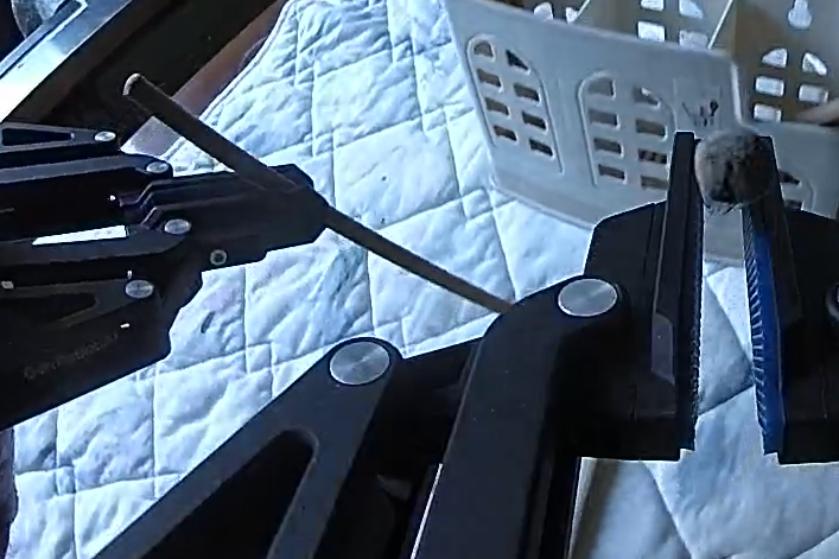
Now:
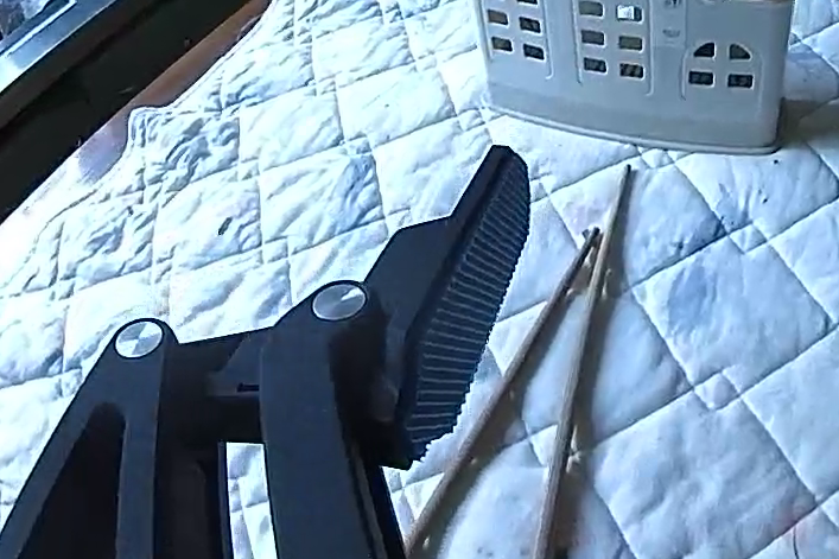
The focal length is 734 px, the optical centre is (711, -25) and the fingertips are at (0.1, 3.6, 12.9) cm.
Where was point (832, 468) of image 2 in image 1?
out of view
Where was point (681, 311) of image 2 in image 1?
[694, 481]
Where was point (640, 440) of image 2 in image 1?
out of view
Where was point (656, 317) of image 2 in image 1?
[665, 486]
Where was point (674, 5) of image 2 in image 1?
[705, 125]
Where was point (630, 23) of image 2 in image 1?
[652, 137]
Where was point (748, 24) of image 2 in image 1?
[799, 150]
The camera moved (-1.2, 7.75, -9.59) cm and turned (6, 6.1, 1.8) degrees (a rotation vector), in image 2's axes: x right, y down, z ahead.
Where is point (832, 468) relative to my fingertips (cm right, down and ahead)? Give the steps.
In image 1: out of view, so can't triangulate
Estimated depth ≈ 25.2 cm
Right of the camera ≈ 5.0 cm
Down from the camera ≈ 20.5 cm
Offset = (right, down, depth) − fingertips = (5.0, 20.5, 25.2) − (0.1, 3.6, 12.9) = (4.9, 16.9, 12.3) cm
If I closed now, would that point be between the fingertips? no
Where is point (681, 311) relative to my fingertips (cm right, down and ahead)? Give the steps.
In image 1: (694, 481)
Lens distortion: too large to triangulate
Estimated depth ≈ 32.5 cm
Right of the camera ≈ -1.4 cm
Down from the camera ≈ 16.1 cm
Offset = (right, down, depth) − fingertips = (-1.4, 16.1, 32.5) − (0.1, 3.6, 12.9) = (-1.5, 12.5, 19.6) cm
If I closed now, would that point be between the fingertips? no
